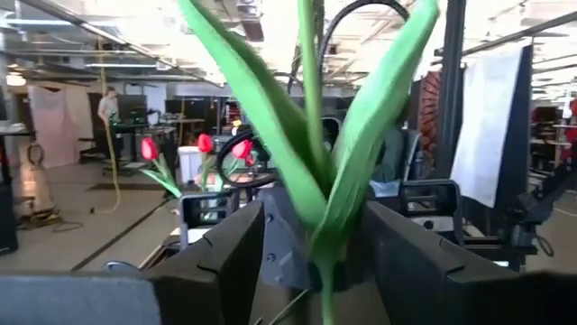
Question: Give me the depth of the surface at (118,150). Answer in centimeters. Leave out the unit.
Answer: 533.2

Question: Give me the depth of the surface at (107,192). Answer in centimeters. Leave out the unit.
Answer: 427.3

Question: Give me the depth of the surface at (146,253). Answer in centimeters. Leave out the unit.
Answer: 251.9

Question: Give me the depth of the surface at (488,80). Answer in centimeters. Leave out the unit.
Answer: 258.9

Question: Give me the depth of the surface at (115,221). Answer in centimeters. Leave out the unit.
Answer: 320.0

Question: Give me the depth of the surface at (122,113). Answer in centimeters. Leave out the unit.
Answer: 507.6

